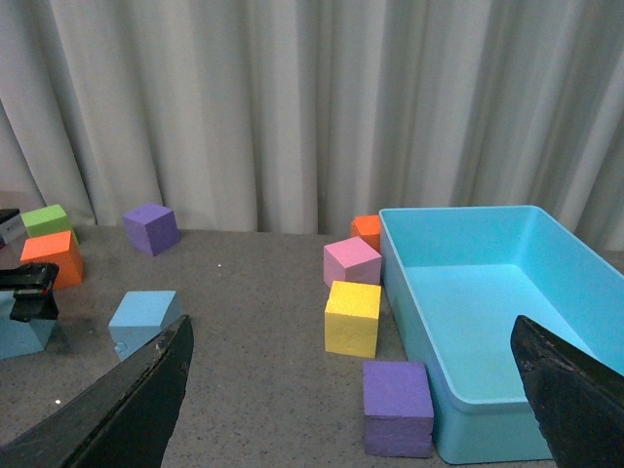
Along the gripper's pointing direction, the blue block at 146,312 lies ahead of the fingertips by 26 centimetres.
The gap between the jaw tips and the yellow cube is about 34 centimetres.
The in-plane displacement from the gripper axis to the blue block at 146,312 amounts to 19 centimetres left and 22 centimetres down.
